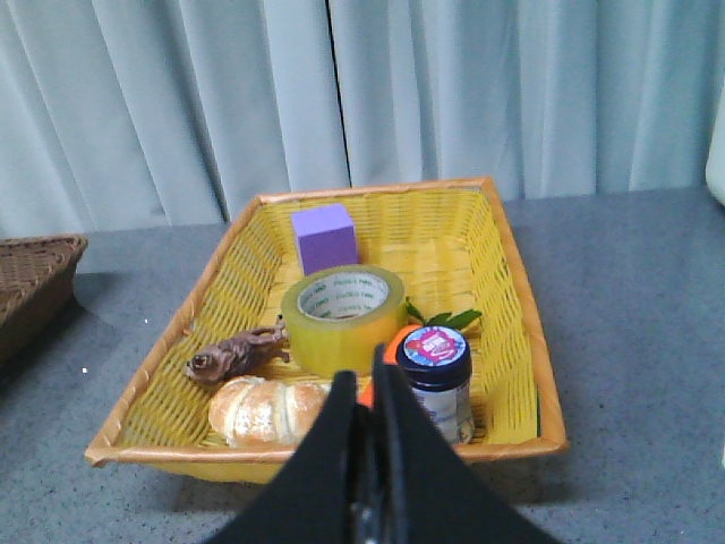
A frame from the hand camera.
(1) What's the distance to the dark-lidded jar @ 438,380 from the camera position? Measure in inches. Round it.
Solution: 14 inches
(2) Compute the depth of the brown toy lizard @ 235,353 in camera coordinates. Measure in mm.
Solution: 438 millimeters
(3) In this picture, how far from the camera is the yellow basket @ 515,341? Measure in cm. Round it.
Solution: 41 centimeters
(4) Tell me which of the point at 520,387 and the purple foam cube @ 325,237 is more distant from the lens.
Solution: the purple foam cube @ 325,237
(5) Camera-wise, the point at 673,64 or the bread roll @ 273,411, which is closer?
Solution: the bread roll @ 273,411
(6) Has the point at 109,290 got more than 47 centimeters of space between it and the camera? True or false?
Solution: true
